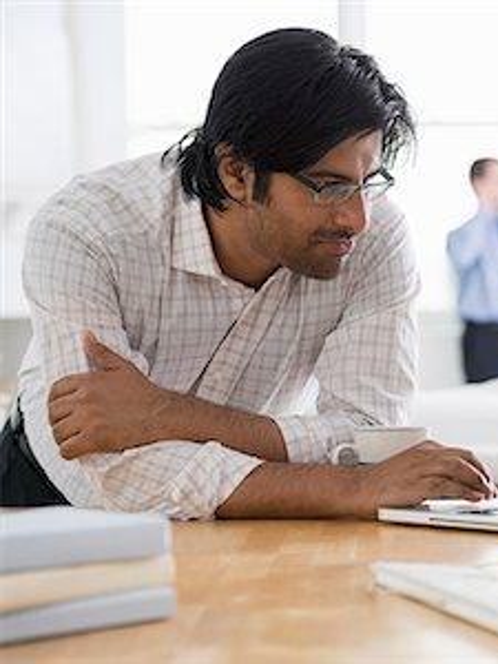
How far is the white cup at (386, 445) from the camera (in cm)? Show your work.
Edge pixels: (353, 443), (427, 439)
Physical span ≈ 9.0 cm
Apparent span = sqrt((427 - 353)^2 + (443 - 439)^2) = 74 px
Focal length ≈ 2510 px
Distance from the camera = focal length * physical span / apparent span = 2510 * 9.0 / 74 = 305.3 cm
